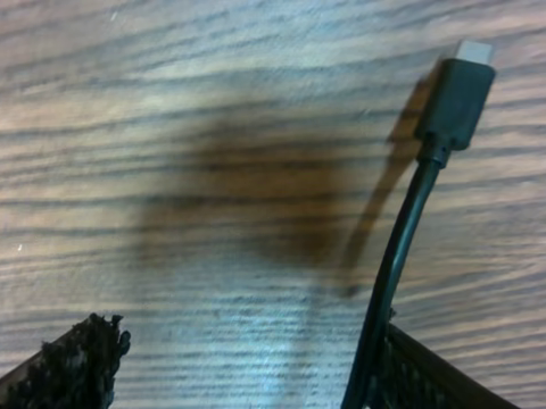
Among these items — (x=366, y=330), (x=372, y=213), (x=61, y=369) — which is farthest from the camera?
(x=372, y=213)

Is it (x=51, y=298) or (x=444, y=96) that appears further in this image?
(x=51, y=298)

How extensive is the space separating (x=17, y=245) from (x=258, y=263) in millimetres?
79

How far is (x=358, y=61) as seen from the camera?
0.341 ft

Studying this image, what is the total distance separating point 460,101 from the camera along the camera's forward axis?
97 millimetres

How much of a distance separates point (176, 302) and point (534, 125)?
11.8cm

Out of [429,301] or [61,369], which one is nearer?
[61,369]

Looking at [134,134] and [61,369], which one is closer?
[61,369]

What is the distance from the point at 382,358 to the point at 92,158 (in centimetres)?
9.7

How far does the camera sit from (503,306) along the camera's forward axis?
0.120 meters

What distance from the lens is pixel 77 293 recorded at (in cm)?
11.8

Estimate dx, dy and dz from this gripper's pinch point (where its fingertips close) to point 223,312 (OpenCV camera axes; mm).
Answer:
(-9, 1, 25)

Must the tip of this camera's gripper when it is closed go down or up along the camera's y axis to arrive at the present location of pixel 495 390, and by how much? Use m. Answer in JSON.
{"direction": "down", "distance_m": 0.027}

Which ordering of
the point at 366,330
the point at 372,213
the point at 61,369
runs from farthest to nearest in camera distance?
the point at 372,213 → the point at 366,330 → the point at 61,369

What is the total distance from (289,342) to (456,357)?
5.4 centimetres

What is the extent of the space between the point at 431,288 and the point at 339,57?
0.246 ft

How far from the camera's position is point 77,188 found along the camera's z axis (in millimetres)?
111

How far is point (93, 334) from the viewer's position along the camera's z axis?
78 millimetres

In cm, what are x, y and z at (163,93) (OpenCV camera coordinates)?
(-3.2, -3.2, 10.5)

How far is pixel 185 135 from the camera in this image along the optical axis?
10.8 cm

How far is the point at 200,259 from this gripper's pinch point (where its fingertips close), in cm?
3.1

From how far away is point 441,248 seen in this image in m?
0.116

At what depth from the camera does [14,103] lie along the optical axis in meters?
0.105

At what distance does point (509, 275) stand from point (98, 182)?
12.9 cm

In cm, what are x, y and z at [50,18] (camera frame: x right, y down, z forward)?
(-6.4, -5.4, 10.1)

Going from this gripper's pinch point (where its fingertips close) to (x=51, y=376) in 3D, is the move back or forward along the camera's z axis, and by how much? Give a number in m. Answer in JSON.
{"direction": "back", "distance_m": 0.033}

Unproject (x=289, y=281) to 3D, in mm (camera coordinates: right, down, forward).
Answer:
(5, 24, 118)
